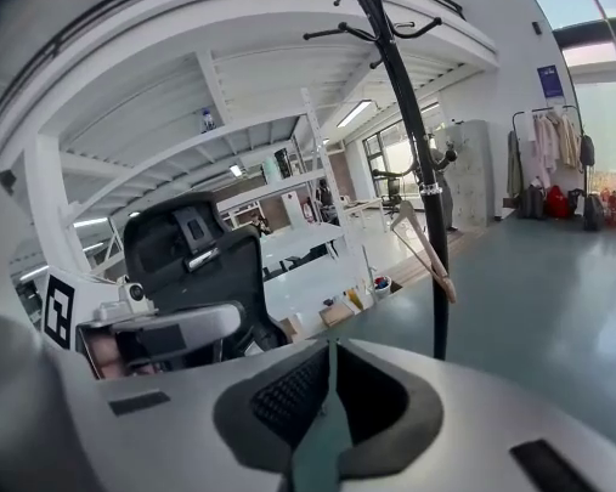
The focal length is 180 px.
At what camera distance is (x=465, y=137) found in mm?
2163

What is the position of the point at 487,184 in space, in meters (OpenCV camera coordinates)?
(3.003, -1.100, 2.178)

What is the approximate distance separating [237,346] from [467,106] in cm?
439.8

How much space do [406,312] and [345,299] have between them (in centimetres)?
64.0

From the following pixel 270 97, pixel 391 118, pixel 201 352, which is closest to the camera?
pixel 201 352

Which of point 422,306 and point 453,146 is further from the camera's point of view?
point 453,146

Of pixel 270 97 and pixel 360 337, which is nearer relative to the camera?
pixel 360 337

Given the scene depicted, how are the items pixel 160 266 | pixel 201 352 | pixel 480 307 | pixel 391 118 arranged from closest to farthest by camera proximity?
pixel 201 352
pixel 160 266
pixel 480 307
pixel 391 118

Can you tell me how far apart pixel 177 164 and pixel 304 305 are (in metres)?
1.441

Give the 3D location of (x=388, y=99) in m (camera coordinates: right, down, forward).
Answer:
(1.760, -3.455, 3.365)

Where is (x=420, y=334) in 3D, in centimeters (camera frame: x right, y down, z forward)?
(74.3, 59.6, 100.8)

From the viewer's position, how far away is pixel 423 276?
1595 mm

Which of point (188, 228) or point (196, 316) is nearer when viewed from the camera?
point (196, 316)

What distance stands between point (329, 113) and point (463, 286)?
3.987 m

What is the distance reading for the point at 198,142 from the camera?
0.983 meters

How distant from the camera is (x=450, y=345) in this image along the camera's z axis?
84.6 cm

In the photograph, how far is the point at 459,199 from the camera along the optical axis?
2720 millimetres

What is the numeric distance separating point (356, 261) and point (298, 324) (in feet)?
3.006

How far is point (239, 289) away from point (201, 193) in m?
0.360

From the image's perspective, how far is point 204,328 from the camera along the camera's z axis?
11.9 cm

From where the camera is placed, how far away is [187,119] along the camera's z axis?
2.271 m

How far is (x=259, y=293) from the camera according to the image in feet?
2.462

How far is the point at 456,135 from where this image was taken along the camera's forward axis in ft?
7.555
